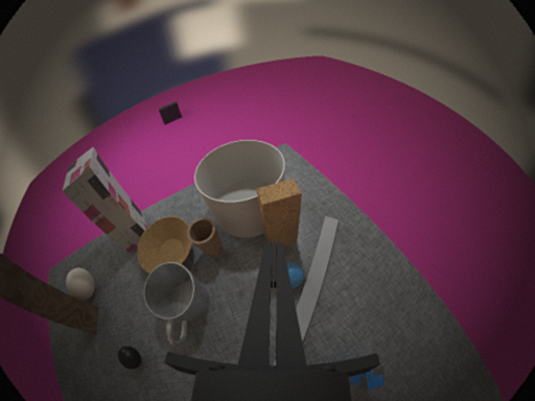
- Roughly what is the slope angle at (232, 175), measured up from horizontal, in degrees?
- 88°
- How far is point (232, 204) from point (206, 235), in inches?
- 3.9 inches
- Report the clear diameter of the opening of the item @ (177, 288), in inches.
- 3.1 inches
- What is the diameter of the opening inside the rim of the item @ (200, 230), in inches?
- 1.5 inches
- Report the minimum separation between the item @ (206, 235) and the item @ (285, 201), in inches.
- 2.9 inches
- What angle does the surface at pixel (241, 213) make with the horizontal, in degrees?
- 88°
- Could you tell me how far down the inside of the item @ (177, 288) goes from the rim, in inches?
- 2.7 inches
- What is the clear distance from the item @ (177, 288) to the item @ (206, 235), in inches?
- 1.6 inches
